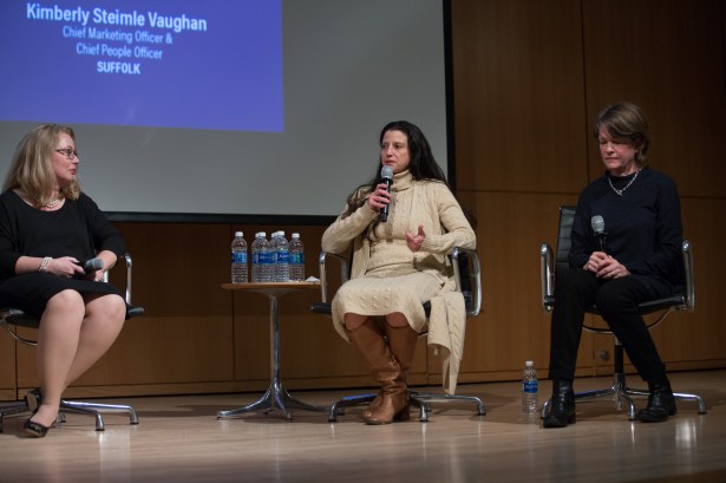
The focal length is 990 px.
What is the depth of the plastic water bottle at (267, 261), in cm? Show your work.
Edge pixels: (265, 235), (265, 282)
Actual span ≈ 21.0 cm
Span in the image = 282 - 235 = 47 px
Distance = focal length · actual span / span in the image = 990 · 21.0 / 47 = 442.3 cm
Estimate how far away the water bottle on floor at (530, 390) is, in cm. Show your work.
Edge pixels: (530, 360), (530, 414)
Actual span ≈ 22.5 cm
Span in the image = 414 - 360 = 54 px
Distance = focal length · actual span / span in the image = 990 · 22.5 / 54 = 412.5 cm
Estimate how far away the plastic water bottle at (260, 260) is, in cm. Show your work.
Edge pixels: (260, 231), (260, 282)
Actual span ≈ 22.8 cm
Span in the image = 282 - 231 = 51 px
Distance = focal length · actual span / span in the image = 990 · 22.8 / 51 = 442.6 cm
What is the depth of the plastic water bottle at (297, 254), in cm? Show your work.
Edge pixels: (296, 232), (297, 281)
Actual span ≈ 23.4 cm
Span in the image = √((297 - 296)² + (281 - 232)²) = 49 px
Distance = focal length · actual span / span in the image = 990 · 23.4 / 49 = 472.8 cm
